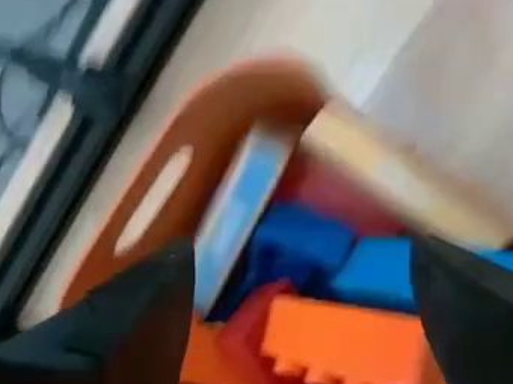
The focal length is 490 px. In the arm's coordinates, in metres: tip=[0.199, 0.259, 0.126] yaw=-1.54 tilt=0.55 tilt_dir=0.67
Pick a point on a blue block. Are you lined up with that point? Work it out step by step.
Blue block: at (370, 283)
Where the gripper would land: (348, 243)
Gap right in the image: about 0.008 m
Gap up in the image: about -0.013 m
Image right, in the arm's axes = (cos(yaw), sin(yaw)) = (cos(-1.54), sin(-1.54)) = (0.031, -1.000)
Image up, in the arm's axes = (-sin(yaw), cos(yaw)) = (1.000, 0.031)
Move = gap right * image right + gap up * image up = 0.008 * (0.031, -1.000) + (-0.013) * (1.000, 0.031) = (-0.013, -0.008) m
New position = tip + move = (0.199, 0.259) + (-0.013, -0.008) = (0.186, 0.251) m
Distance to move = sqrt((-0.013)^2 + (-0.008)^2) = 0.015 m
Lined up (within 0.02 m)? 0.015 < 0.02, so yes
